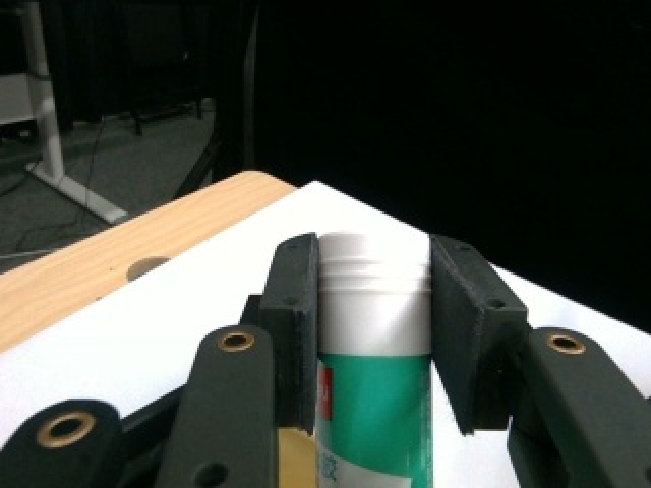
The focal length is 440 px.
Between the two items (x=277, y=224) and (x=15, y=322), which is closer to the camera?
(x=15, y=322)

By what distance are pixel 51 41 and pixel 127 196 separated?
28.62 inches

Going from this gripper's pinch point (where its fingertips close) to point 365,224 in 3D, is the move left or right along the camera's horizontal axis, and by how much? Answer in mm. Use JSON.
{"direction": "right", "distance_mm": 34}

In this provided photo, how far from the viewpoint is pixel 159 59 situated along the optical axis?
7.164 ft

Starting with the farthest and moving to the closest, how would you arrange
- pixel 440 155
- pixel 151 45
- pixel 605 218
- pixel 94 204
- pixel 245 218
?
1. pixel 151 45
2. pixel 94 204
3. pixel 440 155
4. pixel 605 218
5. pixel 245 218

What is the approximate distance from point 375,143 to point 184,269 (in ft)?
3.077

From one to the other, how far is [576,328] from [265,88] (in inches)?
48.06

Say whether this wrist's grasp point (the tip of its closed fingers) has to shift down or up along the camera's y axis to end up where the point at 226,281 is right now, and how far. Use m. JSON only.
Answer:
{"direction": "down", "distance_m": 0.026}

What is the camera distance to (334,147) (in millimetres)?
1333

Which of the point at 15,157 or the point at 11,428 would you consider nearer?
the point at 11,428

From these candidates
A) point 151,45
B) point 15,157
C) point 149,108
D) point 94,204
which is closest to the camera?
point 94,204

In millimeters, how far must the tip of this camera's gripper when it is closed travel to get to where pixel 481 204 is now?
1071

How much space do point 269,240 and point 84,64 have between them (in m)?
1.930

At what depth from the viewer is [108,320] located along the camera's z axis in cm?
33.0

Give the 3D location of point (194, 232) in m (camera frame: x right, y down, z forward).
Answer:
(-0.139, -0.012, 0.472)

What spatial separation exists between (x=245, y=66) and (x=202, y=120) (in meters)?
1.106

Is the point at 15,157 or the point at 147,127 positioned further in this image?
the point at 147,127

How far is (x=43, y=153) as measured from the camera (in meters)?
1.557

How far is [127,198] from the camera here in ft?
5.463

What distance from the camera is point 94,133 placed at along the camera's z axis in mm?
2028

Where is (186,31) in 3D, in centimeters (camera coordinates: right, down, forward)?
(-71.0, -108.4, 225.5)

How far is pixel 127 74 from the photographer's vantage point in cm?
207.3

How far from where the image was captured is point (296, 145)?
1.430 meters

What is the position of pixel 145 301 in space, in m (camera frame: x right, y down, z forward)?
(-0.143, 0.046, 0.352)

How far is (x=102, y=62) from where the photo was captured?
1981mm

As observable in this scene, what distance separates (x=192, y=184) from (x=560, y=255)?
114.1 cm

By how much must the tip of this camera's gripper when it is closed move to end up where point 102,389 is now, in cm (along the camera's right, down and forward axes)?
(-15.5, 8.6, 17.1)
